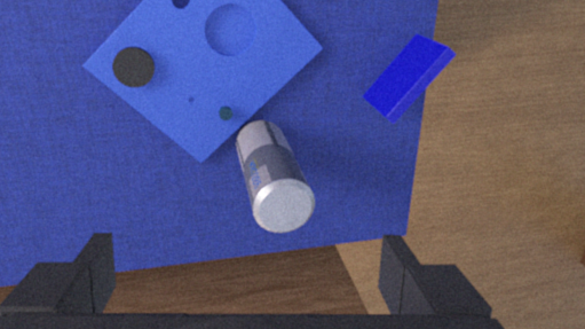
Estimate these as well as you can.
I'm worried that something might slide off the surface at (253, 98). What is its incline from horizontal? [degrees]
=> 0
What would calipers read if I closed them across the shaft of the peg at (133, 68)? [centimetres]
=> 4
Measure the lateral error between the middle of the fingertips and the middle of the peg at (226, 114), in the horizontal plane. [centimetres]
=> 5
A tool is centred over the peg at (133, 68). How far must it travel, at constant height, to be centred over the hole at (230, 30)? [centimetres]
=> 10
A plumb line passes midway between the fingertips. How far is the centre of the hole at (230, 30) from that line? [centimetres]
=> 4
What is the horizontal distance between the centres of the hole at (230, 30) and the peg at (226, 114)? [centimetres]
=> 8
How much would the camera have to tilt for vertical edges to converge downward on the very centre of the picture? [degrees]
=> 31
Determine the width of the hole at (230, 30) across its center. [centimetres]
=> 5
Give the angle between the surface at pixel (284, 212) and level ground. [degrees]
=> 0
